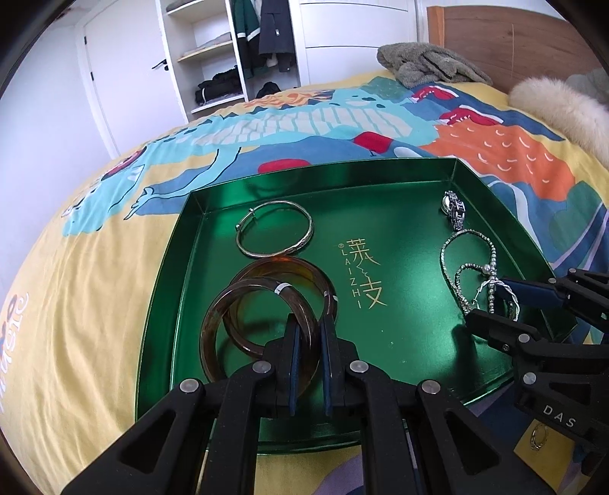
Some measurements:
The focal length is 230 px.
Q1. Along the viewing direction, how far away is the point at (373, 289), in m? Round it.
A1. 0.16 m.

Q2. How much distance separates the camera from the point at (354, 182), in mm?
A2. 232 mm.

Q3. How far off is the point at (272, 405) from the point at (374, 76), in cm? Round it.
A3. 103 cm.

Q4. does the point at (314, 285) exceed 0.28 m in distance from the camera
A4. No.

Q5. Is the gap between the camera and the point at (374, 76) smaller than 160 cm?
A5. Yes.

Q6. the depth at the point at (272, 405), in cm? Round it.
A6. 6 cm.

